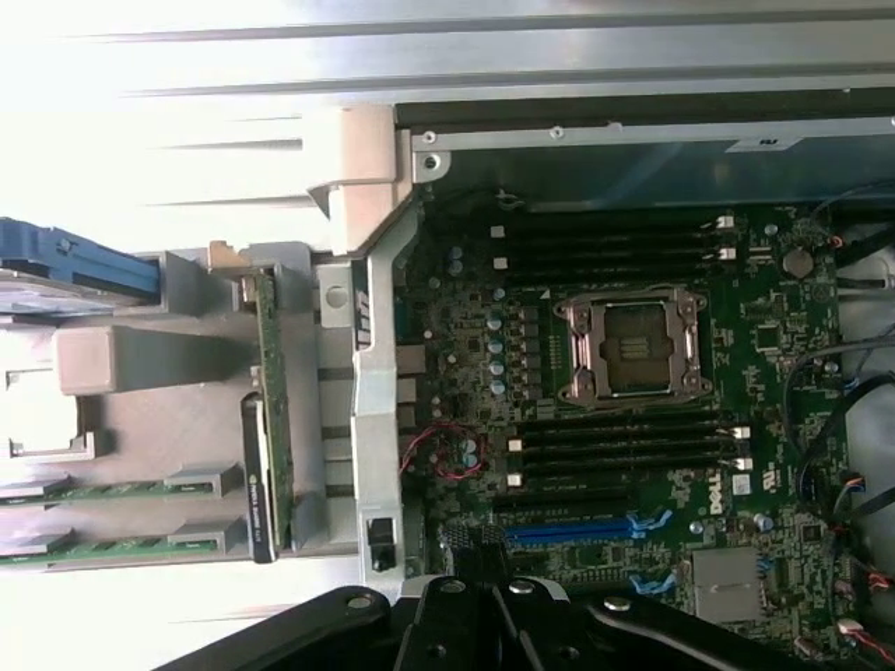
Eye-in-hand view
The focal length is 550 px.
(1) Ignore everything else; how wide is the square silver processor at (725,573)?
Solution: Around 4.1cm.
